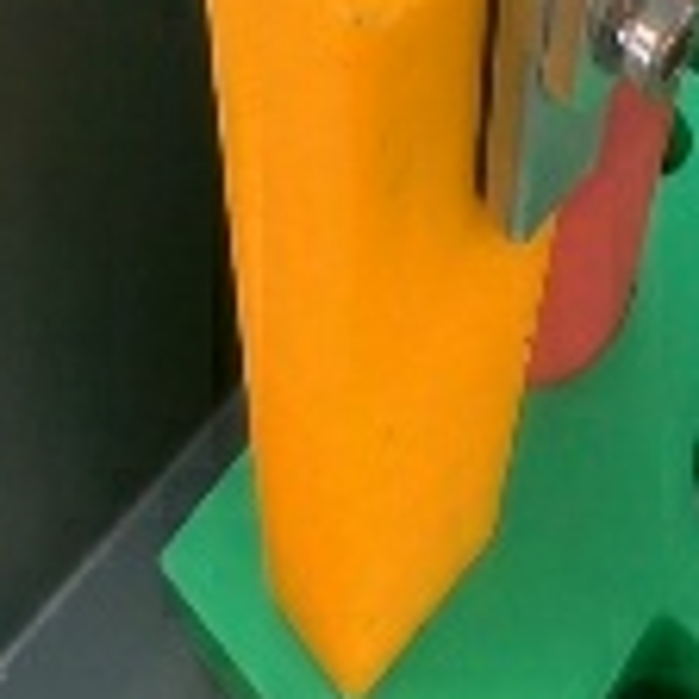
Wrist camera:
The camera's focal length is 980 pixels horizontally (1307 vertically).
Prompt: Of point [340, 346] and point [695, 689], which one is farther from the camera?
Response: point [695, 689]

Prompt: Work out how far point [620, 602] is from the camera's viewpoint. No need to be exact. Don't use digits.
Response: twenty-three centimetres

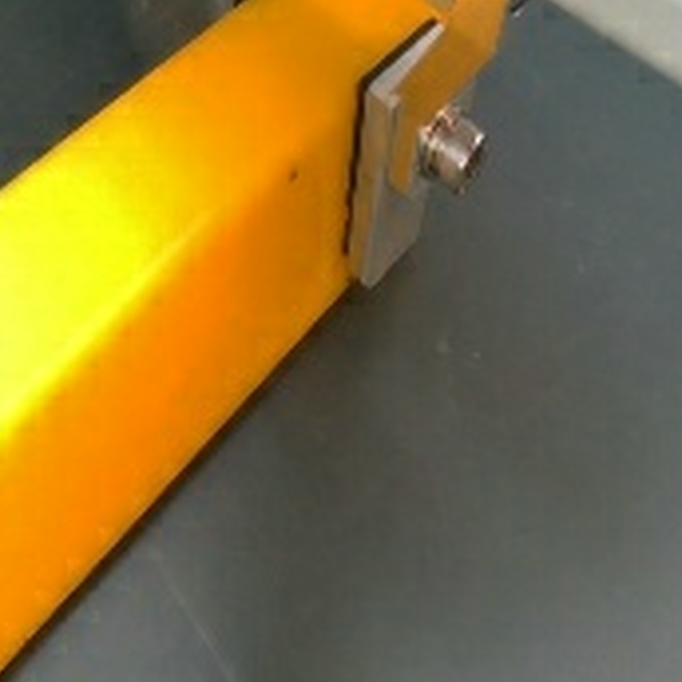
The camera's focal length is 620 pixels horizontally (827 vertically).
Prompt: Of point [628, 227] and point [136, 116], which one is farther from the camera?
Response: point [628, 227]

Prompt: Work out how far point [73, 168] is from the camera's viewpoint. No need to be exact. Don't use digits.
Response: eleven centimetres

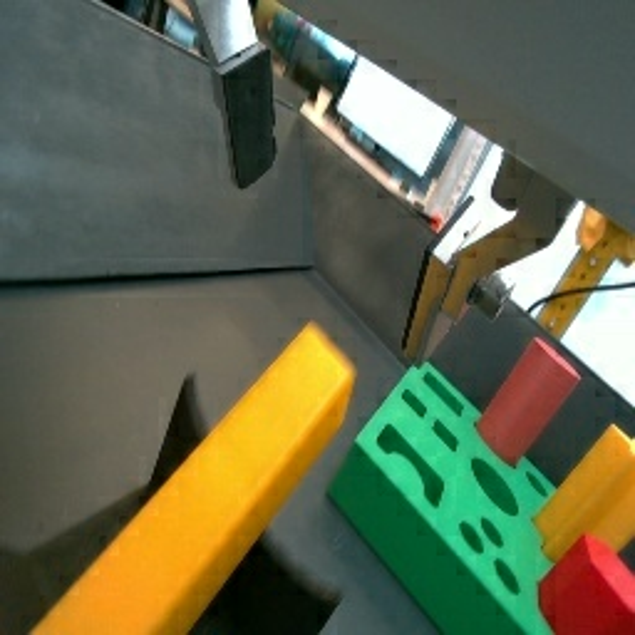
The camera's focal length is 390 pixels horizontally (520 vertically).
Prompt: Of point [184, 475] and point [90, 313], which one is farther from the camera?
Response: point [90, 313]

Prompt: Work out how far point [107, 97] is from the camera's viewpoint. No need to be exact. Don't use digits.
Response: thirty-eight centimetres

